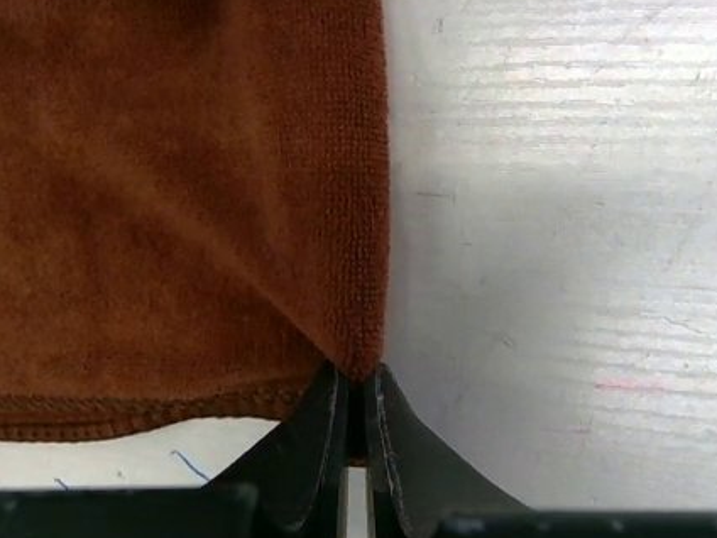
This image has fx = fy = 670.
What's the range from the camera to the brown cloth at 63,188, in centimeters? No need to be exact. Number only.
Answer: 16
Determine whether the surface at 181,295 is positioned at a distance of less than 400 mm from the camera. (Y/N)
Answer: Y
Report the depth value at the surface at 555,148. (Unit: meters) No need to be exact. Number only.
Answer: 0.14
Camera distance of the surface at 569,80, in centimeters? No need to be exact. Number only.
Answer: 14
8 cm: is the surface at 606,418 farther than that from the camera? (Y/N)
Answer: Y
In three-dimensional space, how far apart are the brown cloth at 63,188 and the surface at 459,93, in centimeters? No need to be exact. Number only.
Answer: 10
